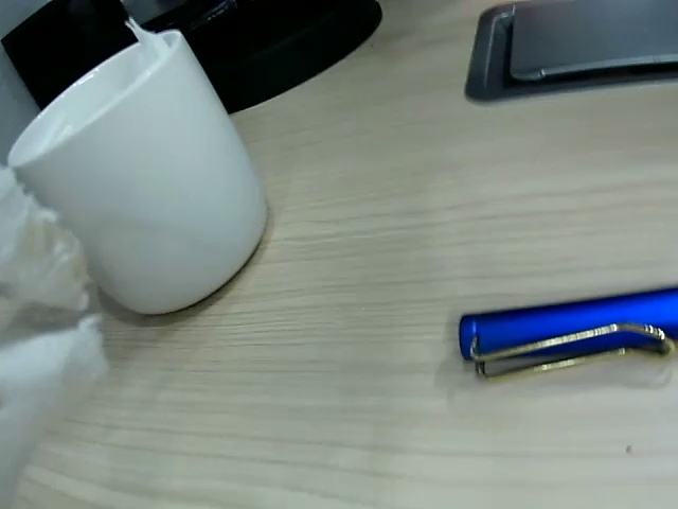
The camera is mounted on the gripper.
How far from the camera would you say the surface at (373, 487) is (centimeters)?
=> The surface at (373, 487) sits about 17.8 cm away.
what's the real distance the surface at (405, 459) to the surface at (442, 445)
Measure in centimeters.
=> Roughly 1.2 cm in a straight line.
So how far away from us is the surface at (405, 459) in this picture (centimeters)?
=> 18.0 cm, roughly.
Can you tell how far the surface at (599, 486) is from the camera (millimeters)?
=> It's 151 mm away.
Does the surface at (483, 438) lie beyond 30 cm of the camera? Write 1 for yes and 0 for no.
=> 0
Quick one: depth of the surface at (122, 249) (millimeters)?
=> The surface at (122, 249) sits about 243 mm away.
